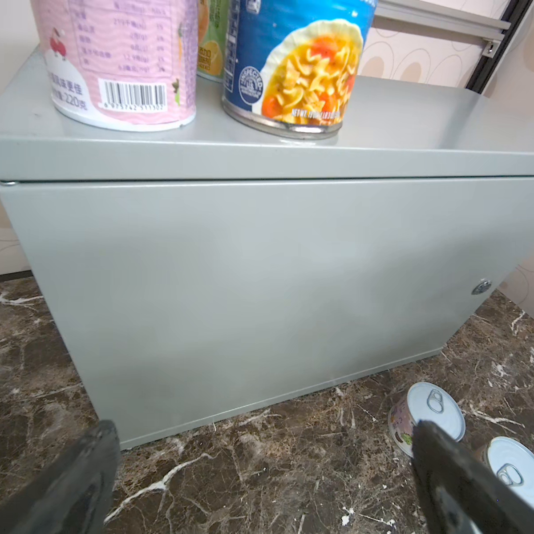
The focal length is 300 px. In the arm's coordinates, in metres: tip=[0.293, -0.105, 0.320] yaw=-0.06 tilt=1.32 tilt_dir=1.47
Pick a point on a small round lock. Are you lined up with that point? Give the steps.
Small round lock: at (481, 287)
Going straight down, the gripper lands: below the image
Error right in the image ≈ 0.326 m
Error up in the image ≈ 0.252 m
Image right, in the arm's axes = (cos(yaw), sin(yaw)) = (cos(-0.06), sin(-0.06)) = (0.998, -0.060)
Image up, in the arm's axes = (-sin(yaw), cos(yaw)) = (0.060, 0.998)
Move = error right × image right + error up × image up = 0.326 × (0.998, -0.060) + 0.252 × (0.060, 0.998) = (0.340, 0.232) m
New position = tip + move = (0.293, -0.105) + (0.340, 0.232) = (0.633, 0.127) m
Length of the move = √(0.340² + 0.232²) = 0.412 m
Lined up (within 0.02 m)? 0.412 ≥ 0.02, so no
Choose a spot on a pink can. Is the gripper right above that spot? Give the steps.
Pink can: at (119, 60)
Going straight down, the gripper lands: below the image
Error right in the image ≈ -0.073 m
Error up in the image ≈ 0.116 m
Image right, in the arm's axes = (cos(yaw), sin(yaw)) = (cos(-0.06), sin(-0.06)) = (0.998, -0.060)
Image up, in the arm's axes = (-sin(yaw), cos(yaw)) = (0.060, 0.998)
Move = error right × image right + error up × image up = -0.073 × (0.998, -0.060) + 0.116 × (0.060, 0.998) = (-0.066, 0.120) m
New position = tip + move = (0.293, -0.105) + (-0.066, 0.120) = (0.227, 0.015) m
Length of the move = √((-0.066)² + 0.120²) = 0.137 m
Lined up (within 0.02 m)? 0.137 ≥ 0.02, so no
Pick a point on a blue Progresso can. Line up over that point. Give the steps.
Blue Progresso can: at (295, 69)
Going straight down, the gripper lands: below the image
Error right in the image ≈ 0.006 m
Error up in the image ≈ 0.142 m
Image right, in the arm's axes = (cos(yaw), sin(yaw)) = (cos(-0.06), sin(-0.06)) = (0.998, -0.060)
Image up, in the arm's axes = (-sin(yaw), cos(yaw)) = (0.060, 0.998)
Move = error right × image right + error up × image up = 0.006 × (0.998, -0.060) + 0.142 × (0.060, 0.998) = (0.015, 0.141) m
New position = tip + move = (0.293, -0.105) + (0.015, 0.141) = (0.308, 0.036) m
Length of the move = √(0.015² + 0.141²) = 0.142 m
Lined up before the move (within 0.02 m)? 0.142 ≥ 0.02, so no
